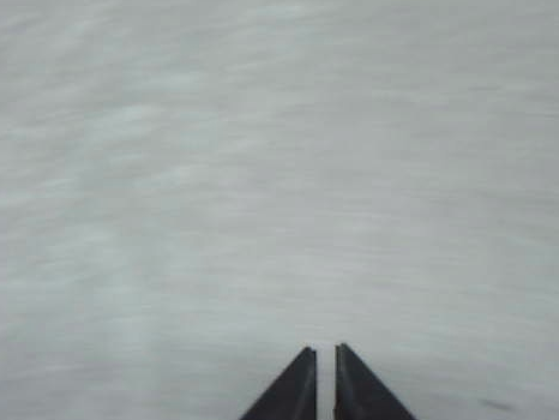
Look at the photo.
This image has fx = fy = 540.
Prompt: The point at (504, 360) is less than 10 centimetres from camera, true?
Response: no

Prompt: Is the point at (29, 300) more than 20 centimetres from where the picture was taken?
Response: yes

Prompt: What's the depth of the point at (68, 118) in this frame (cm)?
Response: 40.7 centimetres

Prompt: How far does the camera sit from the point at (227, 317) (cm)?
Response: 28.3 centimetres

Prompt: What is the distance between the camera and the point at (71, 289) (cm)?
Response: 30.3 centimetres

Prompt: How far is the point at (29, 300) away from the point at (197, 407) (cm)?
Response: 11.4 centimetres

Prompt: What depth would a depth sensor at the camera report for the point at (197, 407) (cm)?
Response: 25.2 centimetres

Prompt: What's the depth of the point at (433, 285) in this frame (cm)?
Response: 28.7 centimetres

